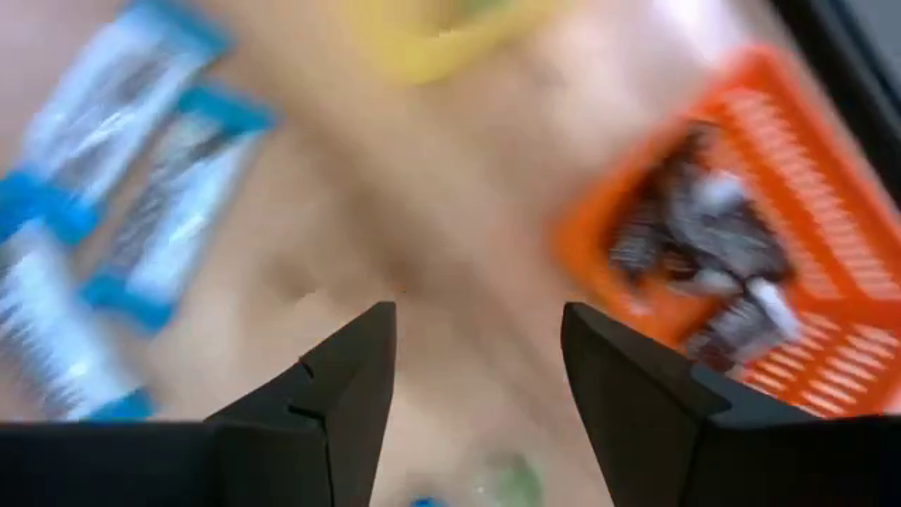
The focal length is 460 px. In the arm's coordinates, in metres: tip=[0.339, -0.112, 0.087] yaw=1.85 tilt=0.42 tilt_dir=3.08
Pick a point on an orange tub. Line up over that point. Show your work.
Orange tub: pixel (718, 268)
Spot straight below the gripper: (440, 301)
Error right in the picture ≈ 0.121 m
Error up in the picture ≈ 0.015 m
Picture right, in the arm's axes = (cos(yaw), sin(yaw)) = (cos(1.85), sin(1.85)) = (-0.276, 0.961)
Picture up, in the arm's axes = (-sin(yaw), cos(yaw)) = (-0.961, -0.276)
Move = error right × picture right + error up × picture up = 0.121 × (-0.276, 0.961) + 0.015 × (-0.961, -0.276) = (-0.048, 0.112) m
Goal = tip + move = (0.339, -0.112) + (-0.048, 0.112) = (0.291, 0.000) m
Distance to move = √((-0.048)² + 0.112²) = 0.122 m
Lined up before moving (within 0.02 m)? 0.122 ≥ 0.02, so no
